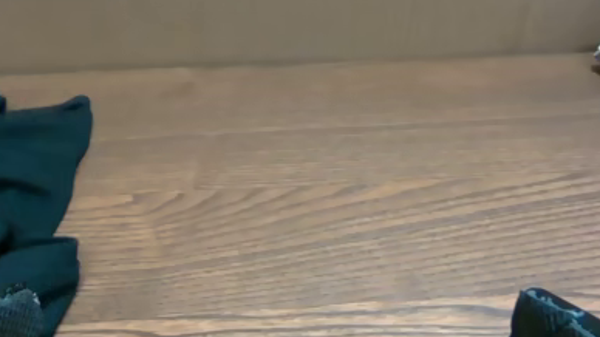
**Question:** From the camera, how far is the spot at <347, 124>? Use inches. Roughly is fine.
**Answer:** It's roughly 19 inches from the lens.

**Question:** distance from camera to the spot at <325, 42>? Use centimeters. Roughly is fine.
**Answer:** It's about 61 centimeters away.

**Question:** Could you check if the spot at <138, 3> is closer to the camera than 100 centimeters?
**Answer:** Yep.

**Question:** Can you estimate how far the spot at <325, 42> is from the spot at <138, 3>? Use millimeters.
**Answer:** Estimated: 225 millimeters.

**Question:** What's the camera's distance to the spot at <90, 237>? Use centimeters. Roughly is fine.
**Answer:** I'd estimate 36 centimeters.

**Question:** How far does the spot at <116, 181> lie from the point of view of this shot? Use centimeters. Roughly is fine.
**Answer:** 41 centimeters.

